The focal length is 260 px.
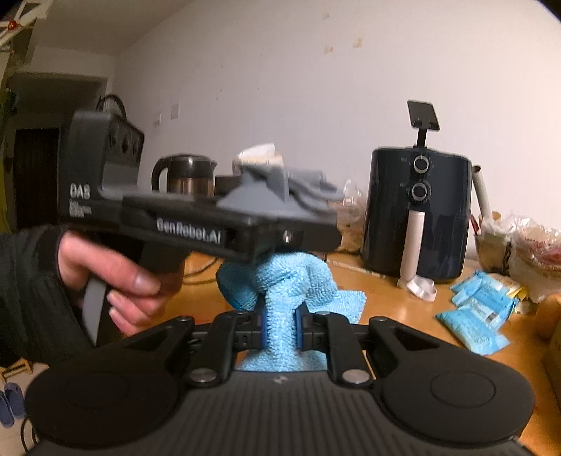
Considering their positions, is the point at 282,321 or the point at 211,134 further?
the point at 211,134

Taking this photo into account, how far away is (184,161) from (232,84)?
76.4 centimetres

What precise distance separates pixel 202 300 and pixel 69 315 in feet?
0.878

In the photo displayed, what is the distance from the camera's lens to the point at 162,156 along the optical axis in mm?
1662

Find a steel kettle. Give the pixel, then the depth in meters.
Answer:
[186, 175], 0.795 meters

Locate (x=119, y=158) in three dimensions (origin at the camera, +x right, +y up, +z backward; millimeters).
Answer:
(-112, 55, -153)

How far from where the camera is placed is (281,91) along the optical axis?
1117 mm

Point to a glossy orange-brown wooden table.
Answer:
(403, 315)

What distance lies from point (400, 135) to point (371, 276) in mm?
637

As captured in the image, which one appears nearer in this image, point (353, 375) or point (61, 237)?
point (353, 375)

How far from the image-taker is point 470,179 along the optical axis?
46.7cm

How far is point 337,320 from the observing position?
0.091 metres

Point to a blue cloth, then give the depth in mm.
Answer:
(280, 298), 121 mm

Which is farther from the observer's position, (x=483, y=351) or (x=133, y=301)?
(x=483, y=351)

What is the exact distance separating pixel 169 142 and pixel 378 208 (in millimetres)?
1537

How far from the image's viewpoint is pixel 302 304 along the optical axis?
0.397 ft

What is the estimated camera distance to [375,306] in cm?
42.3

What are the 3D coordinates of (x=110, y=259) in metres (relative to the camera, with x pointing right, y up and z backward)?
(-0.116, -0.015, -0.153)

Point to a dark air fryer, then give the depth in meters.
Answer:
(417, 214), 0.454 meters

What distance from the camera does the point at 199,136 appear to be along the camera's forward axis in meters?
1.442

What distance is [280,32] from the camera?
105.2 cm
